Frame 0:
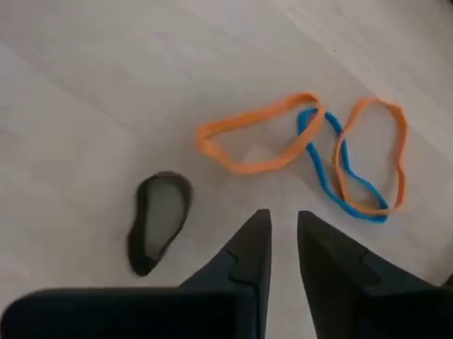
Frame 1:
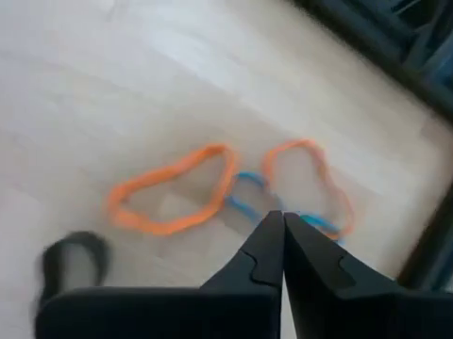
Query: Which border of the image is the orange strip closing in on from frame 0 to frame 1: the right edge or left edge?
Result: Left edge.
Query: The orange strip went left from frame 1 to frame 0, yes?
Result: No.
